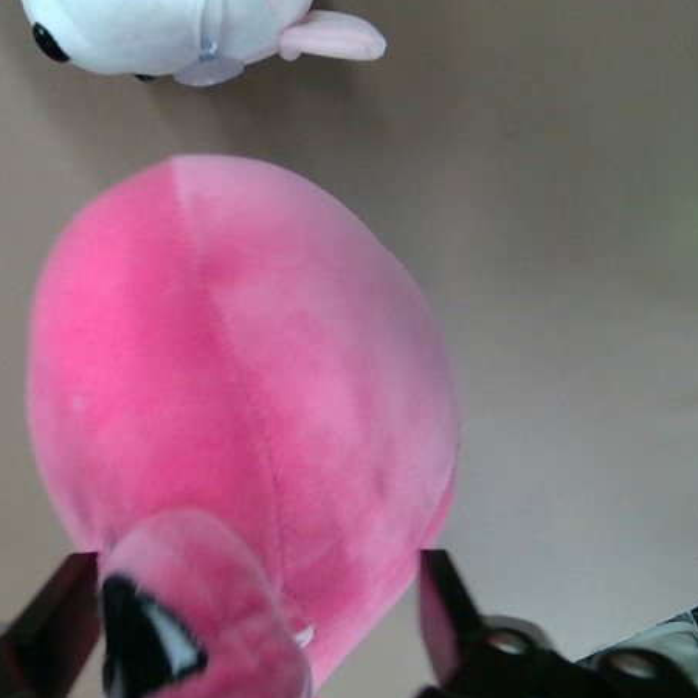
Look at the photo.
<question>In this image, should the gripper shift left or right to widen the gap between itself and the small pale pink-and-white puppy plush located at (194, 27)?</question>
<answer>right</answer>
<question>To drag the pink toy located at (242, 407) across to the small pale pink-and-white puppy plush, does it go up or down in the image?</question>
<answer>up</answer>
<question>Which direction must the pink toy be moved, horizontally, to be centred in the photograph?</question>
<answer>right</answer>
